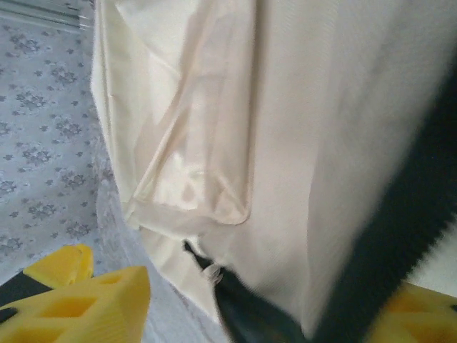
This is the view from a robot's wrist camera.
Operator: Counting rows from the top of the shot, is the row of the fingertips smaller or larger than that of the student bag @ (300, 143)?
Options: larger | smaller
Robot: larger
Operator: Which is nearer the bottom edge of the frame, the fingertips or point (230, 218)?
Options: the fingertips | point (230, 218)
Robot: the fingertips
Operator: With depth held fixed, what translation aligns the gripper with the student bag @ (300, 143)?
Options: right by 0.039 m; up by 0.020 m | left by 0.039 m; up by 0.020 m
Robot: right by 0.039 m; up by 0.020 m
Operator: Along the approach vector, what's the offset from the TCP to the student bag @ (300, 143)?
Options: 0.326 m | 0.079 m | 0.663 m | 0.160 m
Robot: 0.079 m
